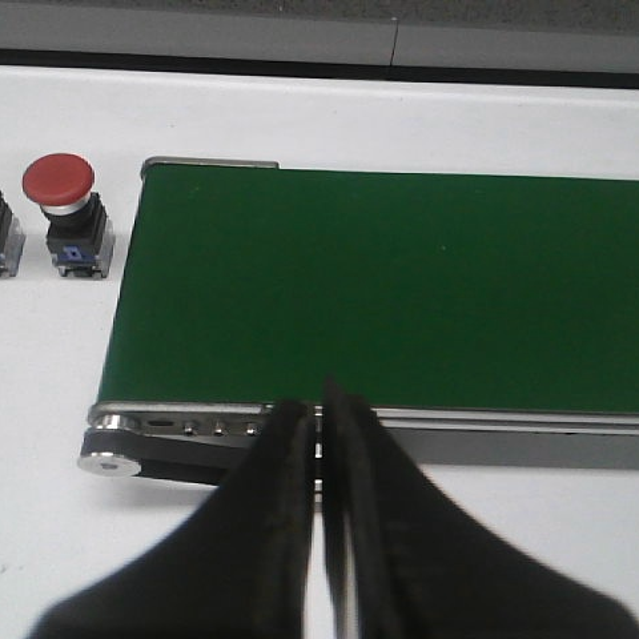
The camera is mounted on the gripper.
estimated width of the red button at (x=59, y=179)	3.7cm
